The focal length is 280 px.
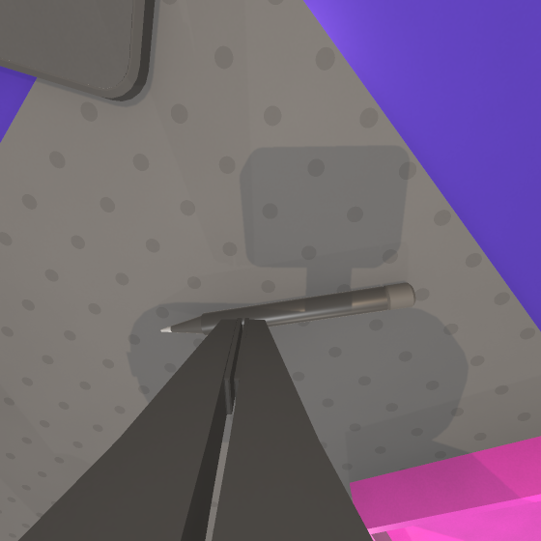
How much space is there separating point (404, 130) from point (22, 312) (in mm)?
157

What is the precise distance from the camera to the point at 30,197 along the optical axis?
96 mm

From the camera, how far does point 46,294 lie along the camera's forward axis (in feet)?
0.364

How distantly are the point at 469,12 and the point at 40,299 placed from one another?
16.9 centimetres

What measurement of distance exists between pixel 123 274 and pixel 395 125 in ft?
0.346

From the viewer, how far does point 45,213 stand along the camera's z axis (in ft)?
0.322

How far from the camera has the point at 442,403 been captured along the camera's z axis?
120 millimetres

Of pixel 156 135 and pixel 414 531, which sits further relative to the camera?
pixel 414 531

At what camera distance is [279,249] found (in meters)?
0.098

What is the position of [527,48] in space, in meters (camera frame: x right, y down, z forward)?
(0.068, -0.059, 0.074)

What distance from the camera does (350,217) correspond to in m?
0.092

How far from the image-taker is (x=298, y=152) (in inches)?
3.36

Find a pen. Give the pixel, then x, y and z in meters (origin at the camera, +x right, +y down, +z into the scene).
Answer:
[307,308], at (0.013, 0.013, 0.097)

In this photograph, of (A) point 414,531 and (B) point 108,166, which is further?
(A) point 414,531

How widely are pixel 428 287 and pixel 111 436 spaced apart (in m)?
0.163

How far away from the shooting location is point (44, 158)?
9.1 centimetres

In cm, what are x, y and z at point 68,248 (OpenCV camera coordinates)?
(-7.5, -0.8, 10.3)

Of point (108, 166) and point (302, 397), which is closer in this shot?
point (108, 166)
